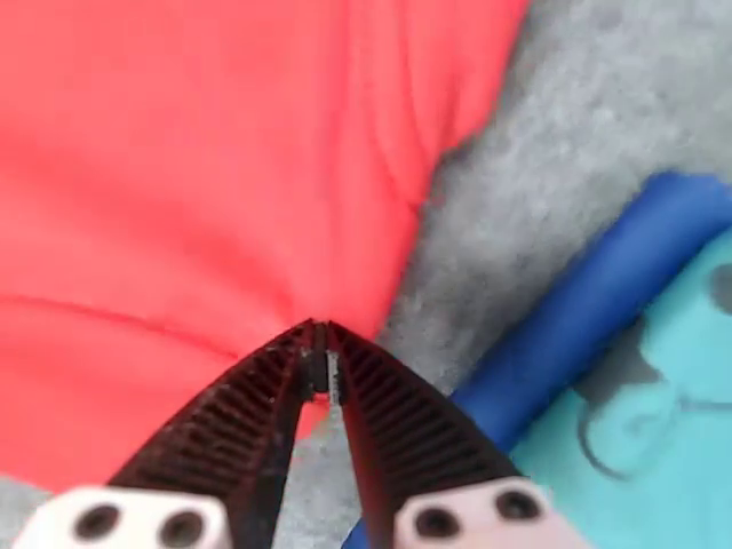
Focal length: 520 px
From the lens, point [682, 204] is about 11.4 cm away.
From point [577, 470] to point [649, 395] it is 2.5 cm.
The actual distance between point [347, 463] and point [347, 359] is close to 6.8 cm.
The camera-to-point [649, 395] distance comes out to 11.5 cm.
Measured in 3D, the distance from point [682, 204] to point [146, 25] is 12.4 cm.
